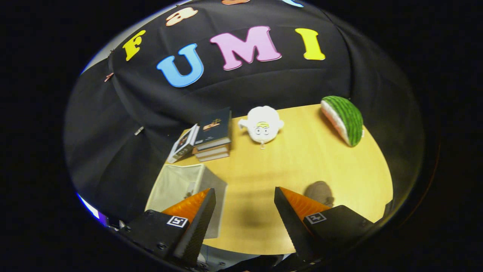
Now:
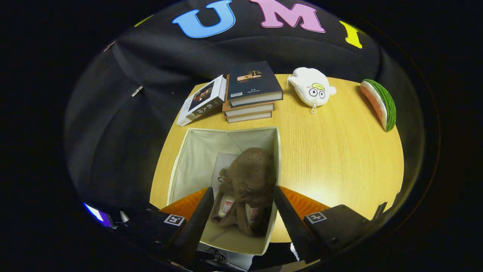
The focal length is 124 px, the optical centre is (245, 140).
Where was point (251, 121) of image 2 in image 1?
[215, 160]
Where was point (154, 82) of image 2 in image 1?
[152, 124]
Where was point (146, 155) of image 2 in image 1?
[147, 185]
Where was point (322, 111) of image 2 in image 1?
[272, 145]
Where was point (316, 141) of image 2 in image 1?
[261, 172]
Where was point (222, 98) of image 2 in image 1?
[192, 144]
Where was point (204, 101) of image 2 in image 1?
[182, 145]
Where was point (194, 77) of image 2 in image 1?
[182, 122]
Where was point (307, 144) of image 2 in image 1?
[253, 175]
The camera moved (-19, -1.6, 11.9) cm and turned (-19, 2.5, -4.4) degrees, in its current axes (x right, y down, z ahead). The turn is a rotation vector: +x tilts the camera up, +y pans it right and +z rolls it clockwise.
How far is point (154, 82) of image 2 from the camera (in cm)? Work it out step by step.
Same point in image 1: (152, 124)
Lens distortion: too large to triangulate
Estimated depth ≈ 63.7 cm
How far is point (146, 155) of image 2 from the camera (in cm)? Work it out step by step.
Same point in image 1: (147, 185)
Lens distortion: too large to triangulate
Estimated depth ≈ 74.0 cm
